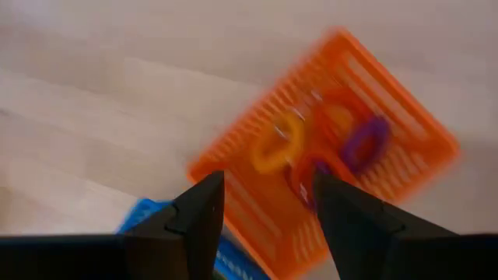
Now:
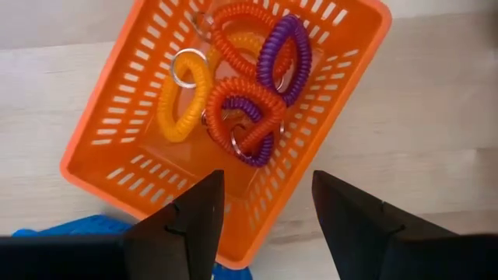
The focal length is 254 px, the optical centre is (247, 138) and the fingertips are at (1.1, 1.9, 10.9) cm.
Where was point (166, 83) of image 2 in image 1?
[265, 126]
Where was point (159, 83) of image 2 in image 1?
[261, 123]
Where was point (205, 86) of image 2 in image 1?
[298, 142]
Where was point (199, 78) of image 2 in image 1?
[295, 134]
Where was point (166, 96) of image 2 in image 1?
[264, 136]
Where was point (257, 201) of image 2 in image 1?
[305, 240]
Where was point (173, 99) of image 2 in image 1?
[267, 140]
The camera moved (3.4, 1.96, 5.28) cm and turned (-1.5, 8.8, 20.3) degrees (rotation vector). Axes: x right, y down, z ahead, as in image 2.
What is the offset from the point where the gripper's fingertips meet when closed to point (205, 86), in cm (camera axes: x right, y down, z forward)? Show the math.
In image 1: (298, 142)
Lens distortion: small
With the camera's turn undone = (298, 142) rotated by (1.5, -8.8, -20.3) degrees = (256, 125)
Shift in x = 256 − 205 = 51 px
Pixels from centre = 256 − 247 = 9 px
Depth = (focal length × move right − pixels from centre × move ahead) ÷ shift = (254 × 3.4 − 9 × 5.28) ÷ 51 = (863.6 − 47.52) ÷ 51 = 816.08 ÷ 51 = 16.0 cm
Right of the camera = (x − centre x) × depth ÷ focal length = (205 − 247) × 16.0 ÷ 254 = -2.6 cm
Down from the camera = (y − centre y) × depth ÷ focal length = (86 − 138) × 16.0 ÷ 254 = -3.3 cm
From the fingertips = (right, down, depth) − fingertips = (-2.6, -3.3, 16.0) − (1.1, 1.9, 10.9) = (-3.7, -5.2, 5.1) cm
Would the fingertips close on that exact spot? no
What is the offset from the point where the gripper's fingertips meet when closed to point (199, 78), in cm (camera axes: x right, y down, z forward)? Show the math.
In image 1: (295, 134)
Lens distortion: small
With the camera's turn undone = (295, 134) rotated by (1.5, -8.8, -20.3) degrees = (251, 118)
Shift in x = 251 − 199 = 52 px
Pixels from centre = 251 − 247 = 4 px
Depth = (focal length × move right − pixels from centre × move ahead) ÷ shift = (254 × 3.4 − 4 × 5.28) ÷ 52 = (863.6 − 21.12) ÷ 52 = 842.48 ÷ 52 = 16.2 cm
Right of the camera = (x − centre x) × depth ÷ focal length = (199 − 247) × 16.2 ÷ 254 = -3.1 cm
Down from the camera = (y − centre y) × depth ÷ focal length = (78 − 138) × 16.2 ÷ 254 = -3.8 cm
From the fingertips = (right, down, depth) − fingertips = (-3.1, -3.8, 16.2) − (1.1, 1.9, 10.9) = (-4.2, -5.7, 5.3) cm
Would the fingertips close on that exact spot? no
